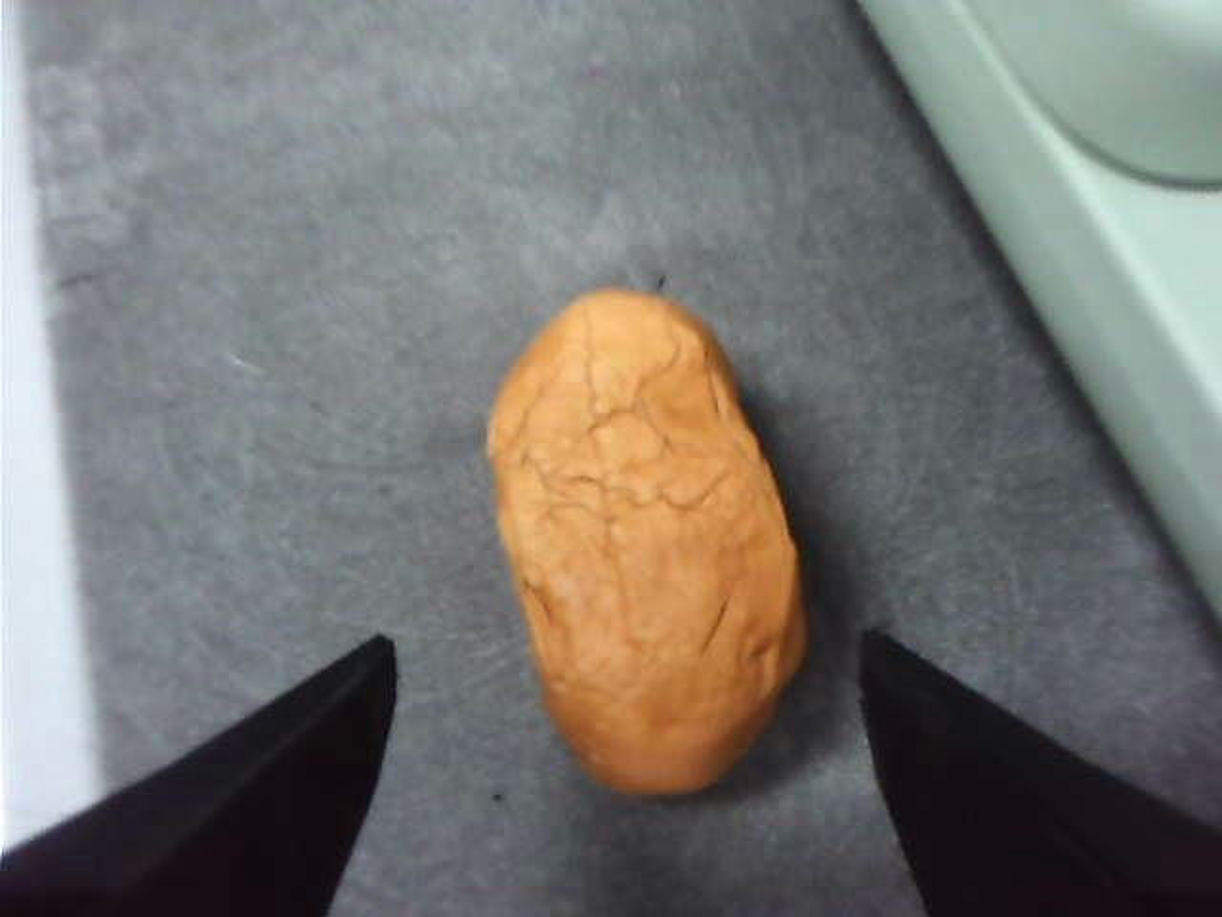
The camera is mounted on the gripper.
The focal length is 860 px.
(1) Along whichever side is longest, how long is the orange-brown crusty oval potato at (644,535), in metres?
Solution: 0.088 metres
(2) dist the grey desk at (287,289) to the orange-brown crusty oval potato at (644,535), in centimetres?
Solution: 12.4 centimetres
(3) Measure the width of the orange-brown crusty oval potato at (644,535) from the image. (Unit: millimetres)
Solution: 46 millimetres
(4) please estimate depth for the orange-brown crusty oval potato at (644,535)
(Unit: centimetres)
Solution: 13.8 centimetres
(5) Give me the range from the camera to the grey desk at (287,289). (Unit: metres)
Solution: 0.210 metres
